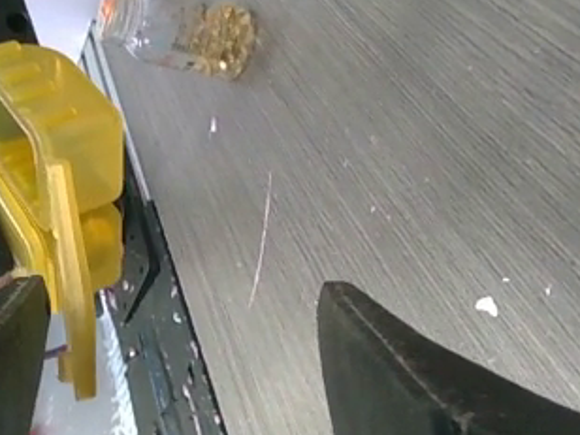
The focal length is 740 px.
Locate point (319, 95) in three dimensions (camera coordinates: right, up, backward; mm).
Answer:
(15, 67, -406)

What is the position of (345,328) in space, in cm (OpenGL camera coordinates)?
(0.9, -1.8, -12.1)

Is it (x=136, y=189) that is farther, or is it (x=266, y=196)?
(x=136, y=189)

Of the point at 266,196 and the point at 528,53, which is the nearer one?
the point at 528,53

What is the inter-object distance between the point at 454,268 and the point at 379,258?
1.83 inches

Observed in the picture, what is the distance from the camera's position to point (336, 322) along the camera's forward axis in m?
0.13

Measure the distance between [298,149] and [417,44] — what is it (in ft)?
0.32

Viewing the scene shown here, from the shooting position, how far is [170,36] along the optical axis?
18.06 inches

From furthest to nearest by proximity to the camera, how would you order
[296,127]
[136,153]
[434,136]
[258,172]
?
[136,153], [258,172], [296,127], [434,136]

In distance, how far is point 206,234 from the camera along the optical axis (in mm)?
501

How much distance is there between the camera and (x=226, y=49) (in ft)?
1.57

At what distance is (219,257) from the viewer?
1.571 ft

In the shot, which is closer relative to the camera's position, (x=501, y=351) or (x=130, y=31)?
(x=501, y=351)

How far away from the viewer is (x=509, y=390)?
9.2 cm

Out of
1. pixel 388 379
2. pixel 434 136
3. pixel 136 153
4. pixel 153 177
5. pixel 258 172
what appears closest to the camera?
pixel 388 379

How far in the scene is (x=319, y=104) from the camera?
405 mm

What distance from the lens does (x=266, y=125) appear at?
452mm

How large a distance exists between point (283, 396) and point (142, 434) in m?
0.18

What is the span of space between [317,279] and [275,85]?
13.0 centimetres

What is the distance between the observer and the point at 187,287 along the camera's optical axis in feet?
1.68

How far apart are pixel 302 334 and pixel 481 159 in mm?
137

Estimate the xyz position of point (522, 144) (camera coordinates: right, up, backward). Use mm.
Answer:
(84, 27, -284)

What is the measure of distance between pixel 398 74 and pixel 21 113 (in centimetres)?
23.4
